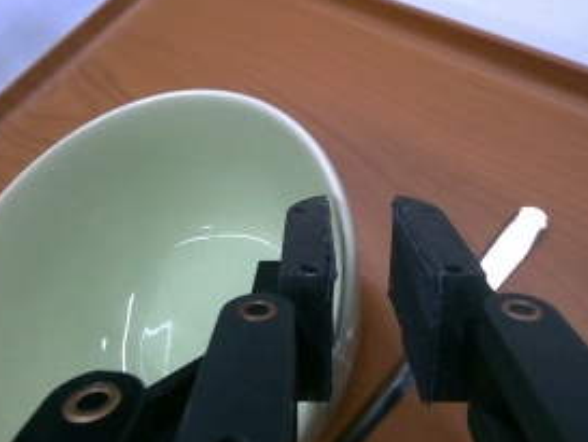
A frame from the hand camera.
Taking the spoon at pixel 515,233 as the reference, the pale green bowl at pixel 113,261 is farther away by 1.0 inches.
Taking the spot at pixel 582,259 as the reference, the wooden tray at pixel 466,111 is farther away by 1.5 inches.
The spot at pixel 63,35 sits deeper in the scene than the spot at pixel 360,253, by 5.9 inches.
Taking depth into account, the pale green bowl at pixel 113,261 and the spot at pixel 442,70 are 6.0 inches apart.
